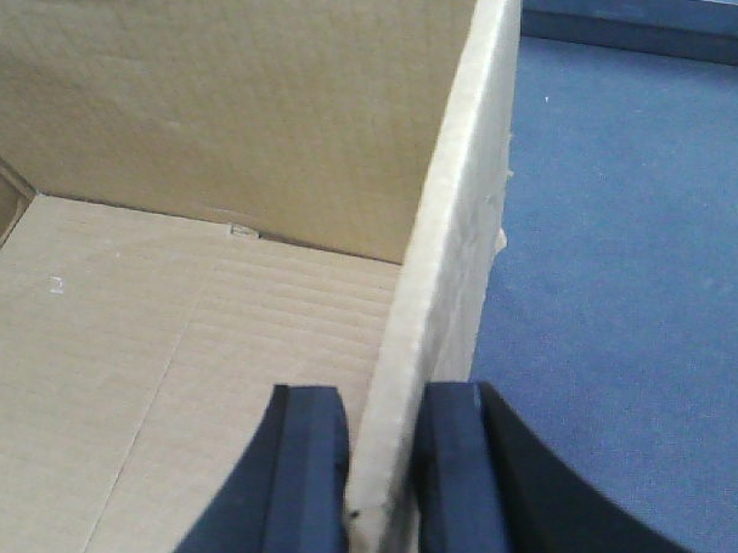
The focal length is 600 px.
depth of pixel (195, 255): 34.8 centimeters
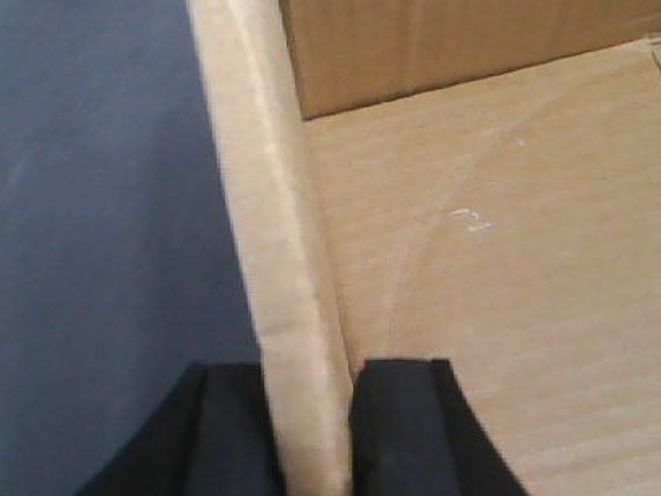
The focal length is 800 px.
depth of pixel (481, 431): 9.5 centimeters
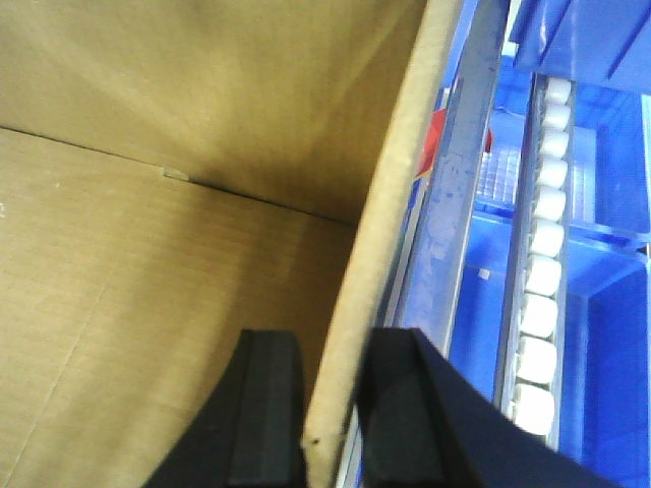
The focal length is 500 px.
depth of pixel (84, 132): 31.1 centimeters
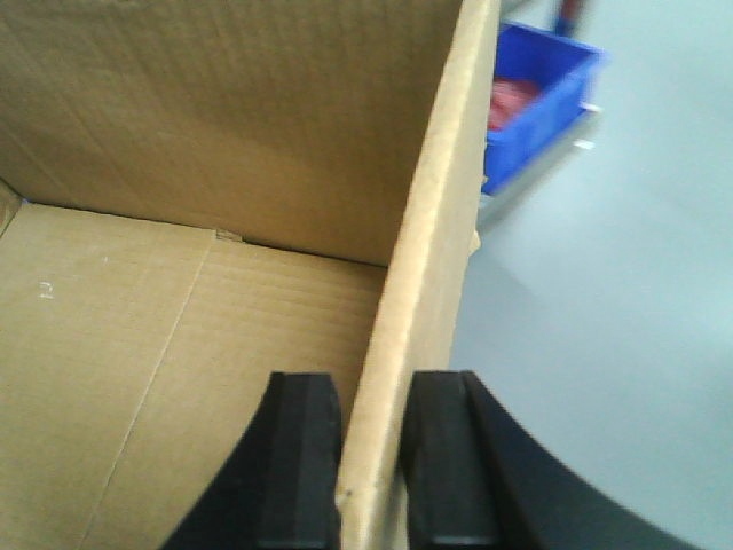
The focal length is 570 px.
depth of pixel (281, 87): 22.9 centimeters
